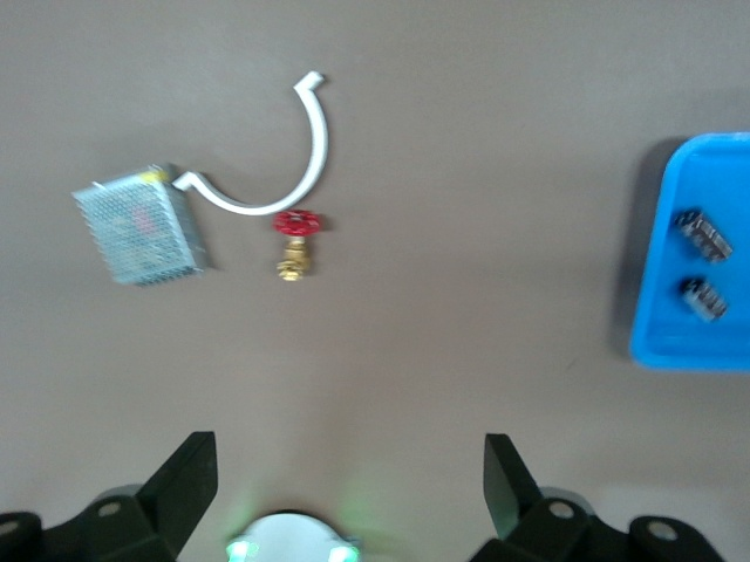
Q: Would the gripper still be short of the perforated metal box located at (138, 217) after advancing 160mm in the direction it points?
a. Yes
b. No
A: a.
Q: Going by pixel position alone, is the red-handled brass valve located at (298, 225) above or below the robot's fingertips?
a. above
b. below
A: a.
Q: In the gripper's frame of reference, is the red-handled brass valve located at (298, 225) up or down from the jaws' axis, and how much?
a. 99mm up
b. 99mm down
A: a.
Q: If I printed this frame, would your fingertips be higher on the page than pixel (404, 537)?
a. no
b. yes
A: b.
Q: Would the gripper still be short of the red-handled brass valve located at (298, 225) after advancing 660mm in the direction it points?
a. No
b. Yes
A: a.
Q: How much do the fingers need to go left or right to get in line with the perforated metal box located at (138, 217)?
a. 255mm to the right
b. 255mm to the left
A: b.
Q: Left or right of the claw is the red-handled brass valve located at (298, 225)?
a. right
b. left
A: b.
